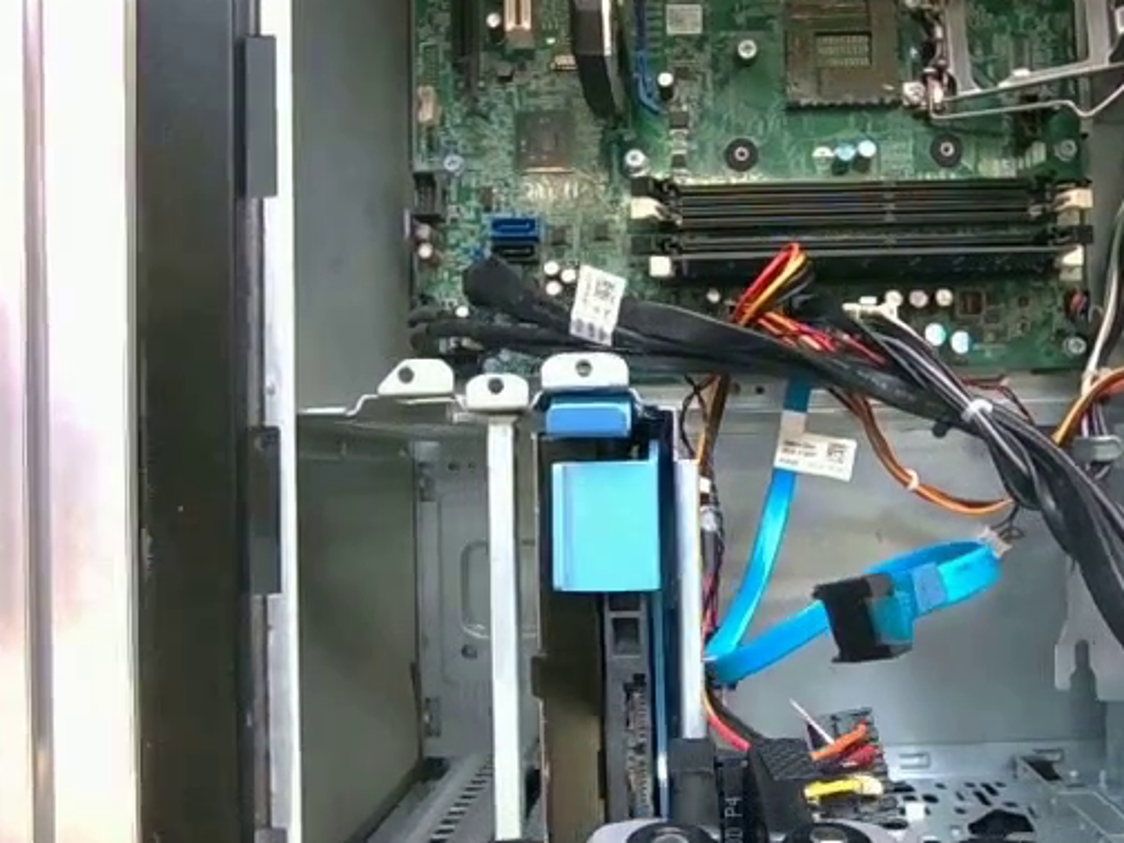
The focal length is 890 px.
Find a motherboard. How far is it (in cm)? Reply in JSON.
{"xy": [670, 85], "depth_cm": 31.8}
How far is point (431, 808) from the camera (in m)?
0.268
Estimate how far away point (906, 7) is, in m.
0.324
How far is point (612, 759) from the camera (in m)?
0.182
